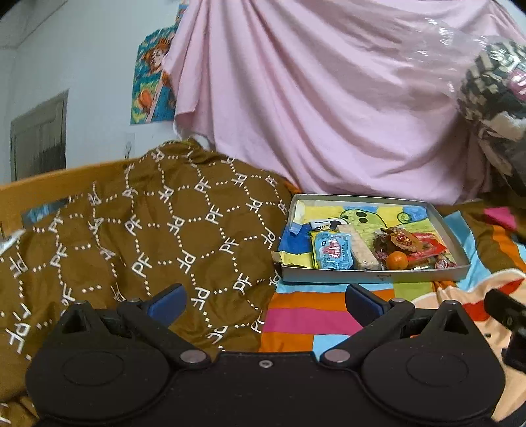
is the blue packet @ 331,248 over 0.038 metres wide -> yes
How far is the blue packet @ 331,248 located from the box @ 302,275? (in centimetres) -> Best guess: 6.8 centimetres.
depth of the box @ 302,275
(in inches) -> About 15.2 inches from the camera.
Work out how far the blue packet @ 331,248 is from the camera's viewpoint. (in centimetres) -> Estimated at 40.3 centimetres.
